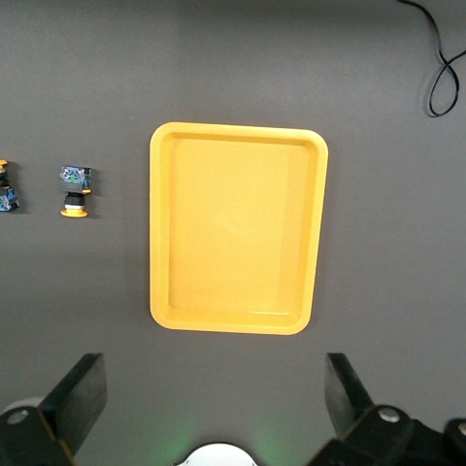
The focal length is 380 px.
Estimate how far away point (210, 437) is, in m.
0.721
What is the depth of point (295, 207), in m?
0.607
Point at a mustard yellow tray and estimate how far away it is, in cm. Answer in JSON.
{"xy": [237, 191], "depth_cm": 60.2}
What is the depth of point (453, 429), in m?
0.096
